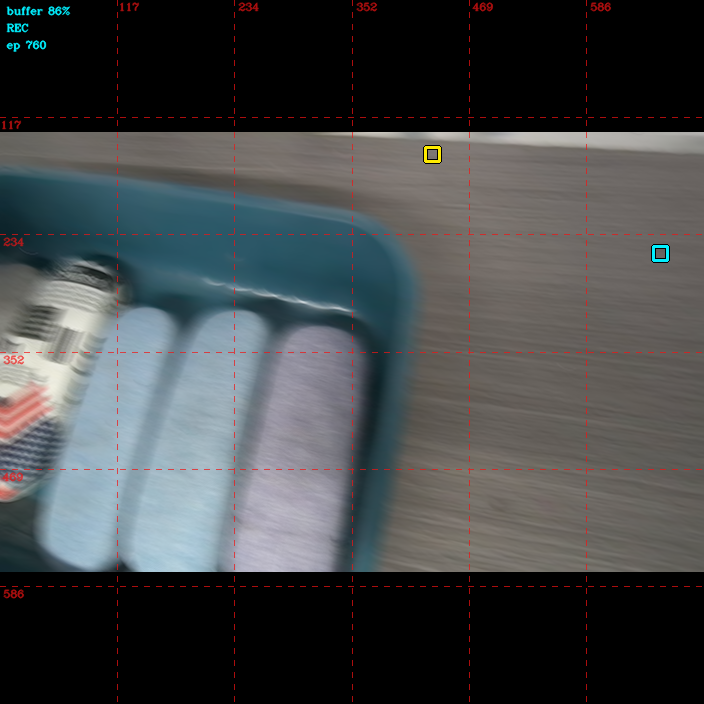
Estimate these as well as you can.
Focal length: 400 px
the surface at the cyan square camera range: 31 cm
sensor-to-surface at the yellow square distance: 35 cm
